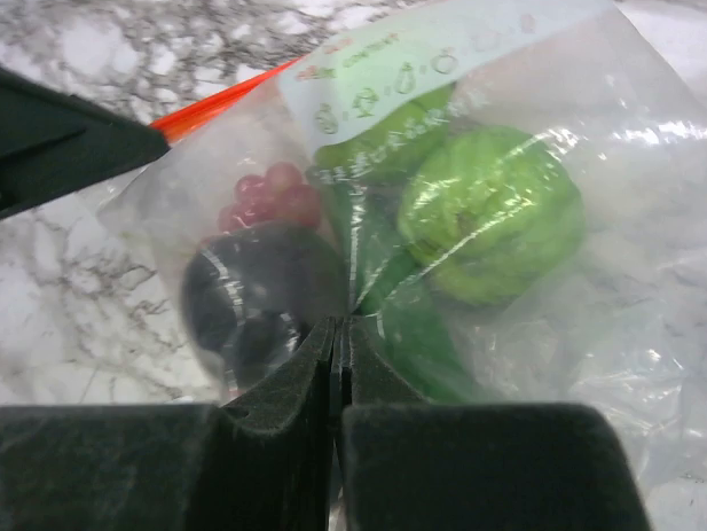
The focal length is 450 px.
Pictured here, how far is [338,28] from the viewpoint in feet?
0.963

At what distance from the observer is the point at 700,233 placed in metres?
0.191

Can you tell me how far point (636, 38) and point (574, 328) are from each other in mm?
151

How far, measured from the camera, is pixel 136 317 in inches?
11.31

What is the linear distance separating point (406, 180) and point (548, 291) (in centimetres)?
8.7

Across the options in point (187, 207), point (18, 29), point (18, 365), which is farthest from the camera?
point (18, 29)

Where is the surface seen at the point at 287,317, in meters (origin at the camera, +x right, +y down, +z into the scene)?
(-0.024, 0.018, 0.161)

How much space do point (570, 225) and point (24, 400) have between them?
34.8cm

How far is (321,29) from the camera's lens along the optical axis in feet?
0.979

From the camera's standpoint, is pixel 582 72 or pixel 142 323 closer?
pixel 582 72

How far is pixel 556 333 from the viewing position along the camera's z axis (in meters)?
0.200

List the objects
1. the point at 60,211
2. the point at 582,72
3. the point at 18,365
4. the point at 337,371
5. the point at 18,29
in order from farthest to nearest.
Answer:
1. the point at 18,29
2. the point at 60,211
3. the point at 18,365
4. the point at 582,72
5. the point at 337,371

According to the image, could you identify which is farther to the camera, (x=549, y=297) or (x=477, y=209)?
(x=549, y=297)

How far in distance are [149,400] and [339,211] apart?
0.178m

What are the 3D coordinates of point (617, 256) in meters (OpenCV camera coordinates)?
(0.119, -0.004, 0.200)

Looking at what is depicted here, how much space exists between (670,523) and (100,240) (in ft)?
1.163

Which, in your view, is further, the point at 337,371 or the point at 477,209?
the point at 477,209

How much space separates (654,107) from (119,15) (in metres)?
0.405

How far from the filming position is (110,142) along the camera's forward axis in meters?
0.210

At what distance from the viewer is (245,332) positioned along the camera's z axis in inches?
6.39

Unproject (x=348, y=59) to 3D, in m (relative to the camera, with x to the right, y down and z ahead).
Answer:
(-0.002, -0.084, 0.184)

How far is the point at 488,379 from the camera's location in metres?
0.205

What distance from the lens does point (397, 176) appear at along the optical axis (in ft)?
0.589
